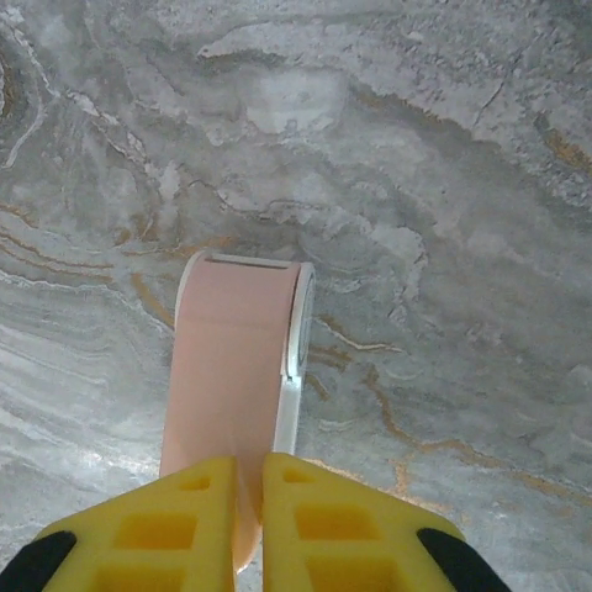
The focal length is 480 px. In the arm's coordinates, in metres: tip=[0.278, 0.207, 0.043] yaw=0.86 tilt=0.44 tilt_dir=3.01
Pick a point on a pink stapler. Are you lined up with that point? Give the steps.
Pink stapler: pixel (234, 371)
Going straight down, the gripper lands at: (278, 421)
Gap right in the picture ~ -0.003 m
Gap up in the picture ~ 0.021 m
Picture right, in the arm's axes = (cos(yaw), sin(yaw)) = (cos(0.86), sin(0.86)) = (0.652, 0.758)
Picture up, in the arm's axes = (-sin(yaw), cos(yaw)) = (-0.758, 0.652)
Move = gap right * picture right + gap up * picture up = -0.003 * (0.652, 0.758) + 0.021 * (-0.758, 0.652) = (-0.018, 0.011) m
Goal = tip + move = (0.278, 0.207) + (-0.018, 0.011) = (0.260, 0.218) m
Distance to move = sqrt((-0.018)**2 + 0.011**2) = 0.021 m
Lined up (within 0.02 m)? 0.021 >= 0.02, so no
